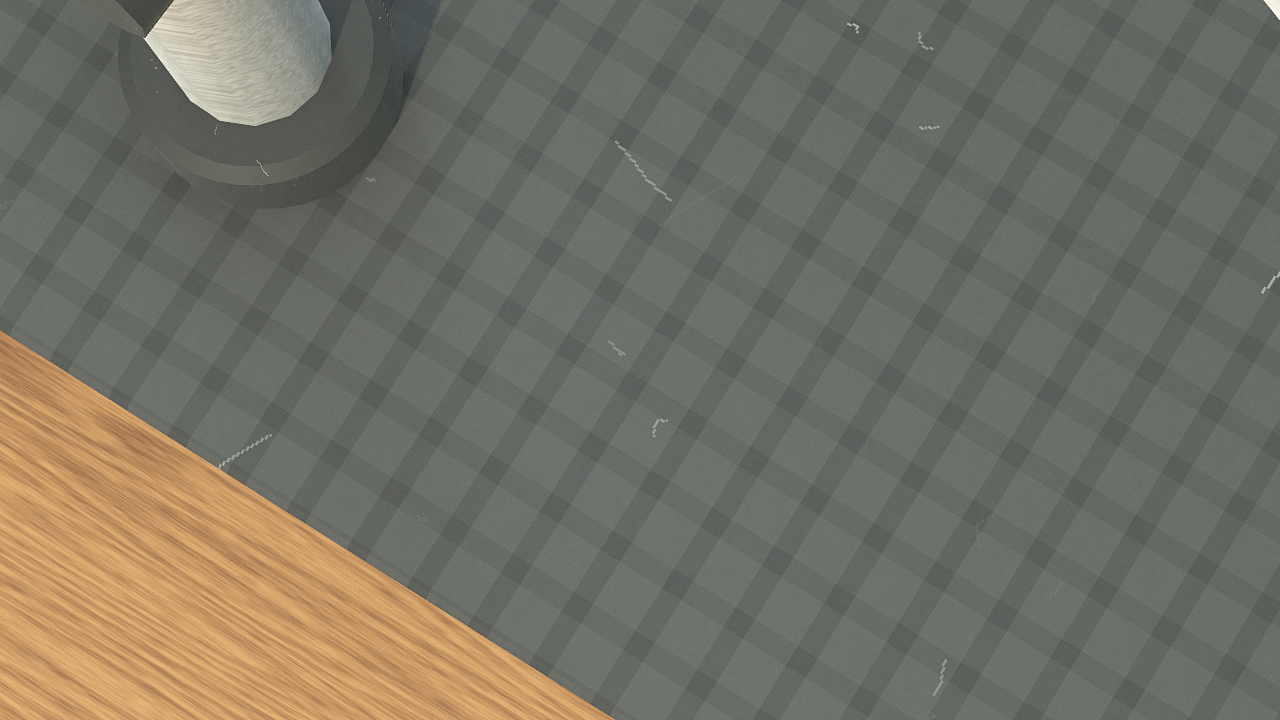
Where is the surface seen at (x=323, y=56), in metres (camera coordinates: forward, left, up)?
(0.648, 0.079, 0.075)

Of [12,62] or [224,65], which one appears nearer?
[224,65]

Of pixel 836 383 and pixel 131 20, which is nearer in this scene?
pixel 131 20

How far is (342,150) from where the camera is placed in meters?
0.657

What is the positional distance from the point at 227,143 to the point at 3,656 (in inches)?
27.43

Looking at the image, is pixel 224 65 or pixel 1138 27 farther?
pixel 1138 27

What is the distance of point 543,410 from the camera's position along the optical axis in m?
0.677

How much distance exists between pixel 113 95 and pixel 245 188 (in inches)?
2.30

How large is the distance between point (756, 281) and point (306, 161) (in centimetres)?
12.1

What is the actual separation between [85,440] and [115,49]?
63.6 cm

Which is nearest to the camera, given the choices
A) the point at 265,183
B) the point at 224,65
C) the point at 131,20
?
the point at 131,20

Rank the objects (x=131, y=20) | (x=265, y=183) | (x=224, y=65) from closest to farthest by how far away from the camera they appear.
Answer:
(x=131, y=20), (x=224, y=65), (x=265, y=183)

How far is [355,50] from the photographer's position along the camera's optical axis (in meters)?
0.658

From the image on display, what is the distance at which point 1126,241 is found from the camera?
681mm

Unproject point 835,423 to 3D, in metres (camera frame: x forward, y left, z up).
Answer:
(0.675, -0.050, -0.016)

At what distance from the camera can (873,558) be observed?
0.669 metres

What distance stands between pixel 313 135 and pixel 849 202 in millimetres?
141

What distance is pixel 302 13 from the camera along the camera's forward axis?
2.012ft

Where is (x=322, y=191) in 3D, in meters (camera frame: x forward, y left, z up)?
(0.678, 0.082, 0.044)

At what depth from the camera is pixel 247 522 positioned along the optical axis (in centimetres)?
129.6

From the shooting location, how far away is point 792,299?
26.78 inches

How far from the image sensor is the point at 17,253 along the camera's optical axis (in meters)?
0.687
